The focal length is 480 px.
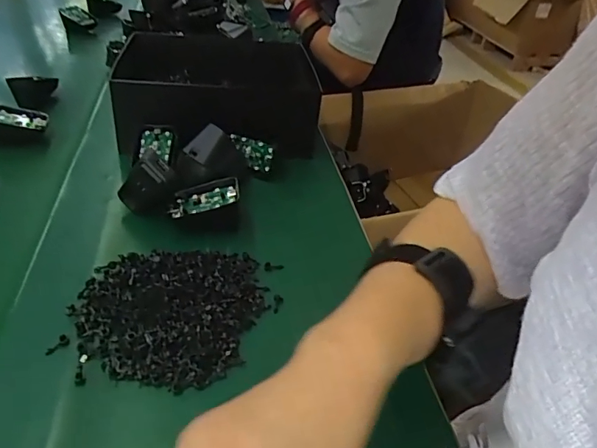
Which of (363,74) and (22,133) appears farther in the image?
(363,74)

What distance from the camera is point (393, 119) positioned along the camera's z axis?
103.3 centimetres

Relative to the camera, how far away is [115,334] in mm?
342

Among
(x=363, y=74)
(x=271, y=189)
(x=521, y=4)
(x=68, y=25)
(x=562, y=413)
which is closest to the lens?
(x=562, y=413)

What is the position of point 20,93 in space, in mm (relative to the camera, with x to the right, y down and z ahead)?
(-355, -166, 615)

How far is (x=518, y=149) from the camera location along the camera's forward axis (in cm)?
27.1

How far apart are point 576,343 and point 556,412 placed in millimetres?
26

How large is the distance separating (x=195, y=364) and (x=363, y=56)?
2.440 feet

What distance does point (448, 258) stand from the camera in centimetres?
30.0

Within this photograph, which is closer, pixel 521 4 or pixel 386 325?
pixel 386 325

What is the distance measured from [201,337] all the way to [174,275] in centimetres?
6.7

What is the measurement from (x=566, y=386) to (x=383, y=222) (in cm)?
46.3

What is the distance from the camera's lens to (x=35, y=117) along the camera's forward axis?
21.84 inches

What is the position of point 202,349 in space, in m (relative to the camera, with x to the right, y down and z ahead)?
(-0.066, 0.087, 0.335)

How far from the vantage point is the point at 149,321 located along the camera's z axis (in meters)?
0.354

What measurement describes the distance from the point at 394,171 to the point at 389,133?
0.103 m

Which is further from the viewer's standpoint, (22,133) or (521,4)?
(521,4)

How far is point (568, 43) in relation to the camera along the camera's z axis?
8.050 feet

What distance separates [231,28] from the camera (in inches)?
33.17

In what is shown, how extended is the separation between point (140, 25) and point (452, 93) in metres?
0.653

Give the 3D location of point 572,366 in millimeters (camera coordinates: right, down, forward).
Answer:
(97, 51, 171)

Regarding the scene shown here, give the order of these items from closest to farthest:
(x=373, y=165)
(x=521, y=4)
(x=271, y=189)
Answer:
(x=271, y=189), (x=373, y=165), (x=521, y=4)

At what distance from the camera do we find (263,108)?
20.99 inches
